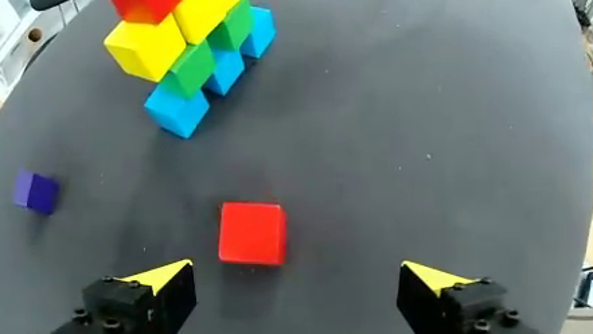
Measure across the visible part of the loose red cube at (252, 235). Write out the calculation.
Actual size ≈ 3.2 cm
Opposite edges: (252, 202), (252, 264)
Size in pixels = 264 - 202 = 62 px
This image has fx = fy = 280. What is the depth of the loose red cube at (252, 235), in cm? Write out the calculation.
Distance = focal length · actual size / size in pixels = 280 · 3.2 / 62 = 14.5 cm
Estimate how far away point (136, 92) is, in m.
0.219
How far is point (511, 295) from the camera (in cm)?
13.8
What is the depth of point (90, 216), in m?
0.178
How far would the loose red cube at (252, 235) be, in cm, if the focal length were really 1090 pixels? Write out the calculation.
Distance = focal length · actual size / size in pixels = 1090 · 3.2 / 62 = 56.3 cm
